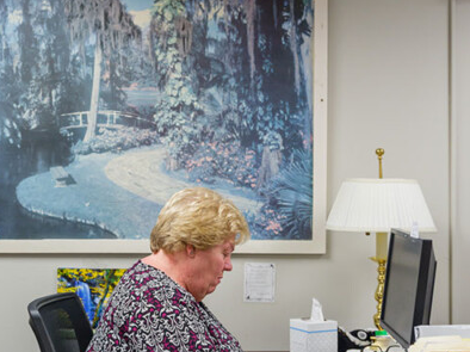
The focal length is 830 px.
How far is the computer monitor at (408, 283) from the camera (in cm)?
265.4
